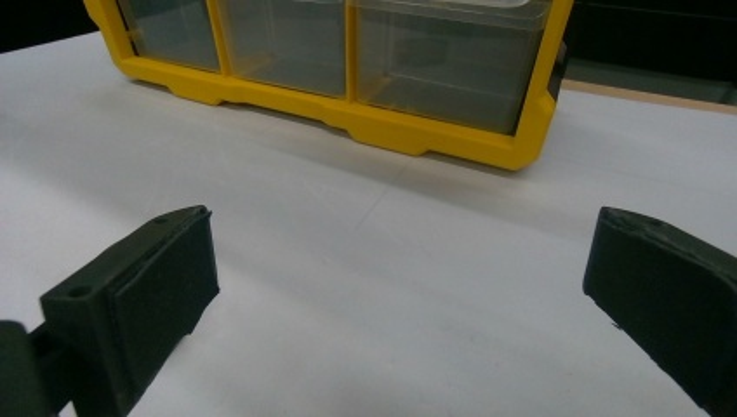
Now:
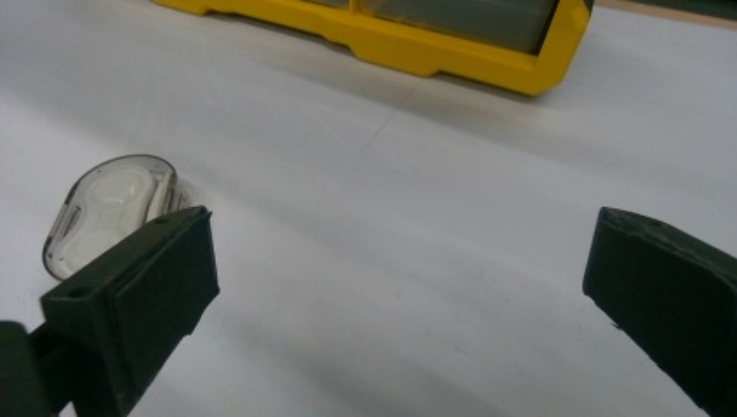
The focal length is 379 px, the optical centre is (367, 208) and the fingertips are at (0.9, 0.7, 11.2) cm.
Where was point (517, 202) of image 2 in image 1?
[504, 269]
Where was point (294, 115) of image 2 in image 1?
[296, 193]
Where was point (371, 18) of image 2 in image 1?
[365, 106]
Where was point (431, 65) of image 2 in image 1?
[421, 145]
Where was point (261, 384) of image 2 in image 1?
out of view
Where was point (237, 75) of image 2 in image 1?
[246, 157]
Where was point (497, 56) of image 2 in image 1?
[479, 137]
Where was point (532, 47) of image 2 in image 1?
[509, 129]
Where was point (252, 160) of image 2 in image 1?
[257, 234]
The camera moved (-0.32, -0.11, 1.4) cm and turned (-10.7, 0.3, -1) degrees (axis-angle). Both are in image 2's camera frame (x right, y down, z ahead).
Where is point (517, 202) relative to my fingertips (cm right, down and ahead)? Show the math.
In image 1: (504, 269)
Lens distortion: small
Without the rotation = (504, 269) rotated by (10.7, -0.3, 1) degrees = (500, 200)
Shift in x = 500 − 517 = -17 px
Pixels from centre = 500 − 367 = 133 px
Depth = (focal length × move right − pixels from centre × move ahead) ÷ shift = (379 × (-0.32) − 133 × 1.4) ÷ (-17) = (-121.28 − 186.2) ÷ (-17) = -307.48 ÷ (-17) = 18.1 cm
Right of the camera = (x − centre x) × depth ÷ focal length = (517 − 367) × 18.1 ÷ 379 = 7.2 cm
Down from the camera = (y − centre y) × depth ÷ focal length = (202 − 208) × 18.1 ÷ 379 = -0.3 cm
From the fingertips = (right, down, depth) − fingertips = (7.2, -0.3, 18.1) − (0.9, 0.7, 11.2) = (6.3, -1.0, 6.9) cm
If I closed now, would that point be between the fingertips? no
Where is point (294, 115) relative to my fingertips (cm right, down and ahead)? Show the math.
In image 1: (296, 193)
Lens distortion: small
Without the rotation = (296, 193) rotated by (10.7, -0.3, 1) degrees = (293, 119)
Shift in y = 119 − 115 = 4 px, too small to triangulate
Depth ≈ 21.5 cm
Right of the camera = (x − centre x) × depth ÷ focal length = (294 − 367) × 21.5 ÷ 379 = -4.1 cm
Down from the camera = (y − centre y) × depth ÷ focal length = (115 − 208) × 21.5 ÷ 379 = -5.3 cm
From the fingertips = (right, down, depth) − fingertips = (-4.1, -5.3, 21.5) − (0.9, 0.7, 11.2) = (-5.0, -6.0, 10.3) cm
If I closed now, would that point be between the fingertips? no
